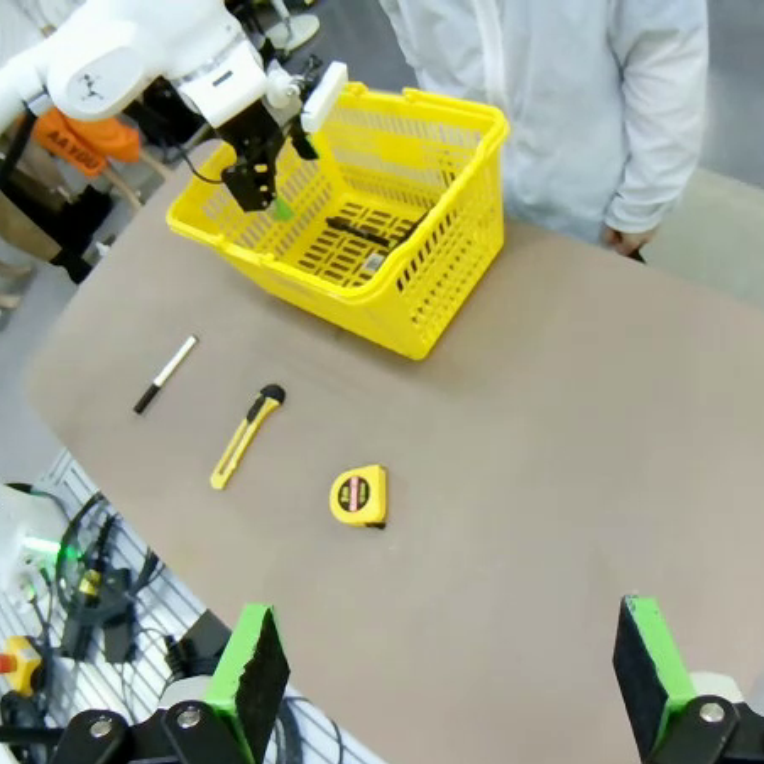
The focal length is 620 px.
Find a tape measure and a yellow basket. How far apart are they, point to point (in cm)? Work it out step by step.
Tape measure: at (359, 491), depth ~ 62.6 cm
Yellow basket: at (408, 168), depth ~ 71.6 cm
Offset across the image ~ 38.6 cm
Depth offset = 71.6 - 62.6 = 9.0 cm
Straight-line distance = sqrt(offset across the image**2 + depth offset**2) = sqrt(38.6**2 + 9.0**2) = 39.6 cm
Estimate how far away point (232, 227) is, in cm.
72.0
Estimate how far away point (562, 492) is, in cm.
59.2
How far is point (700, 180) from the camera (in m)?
1.82
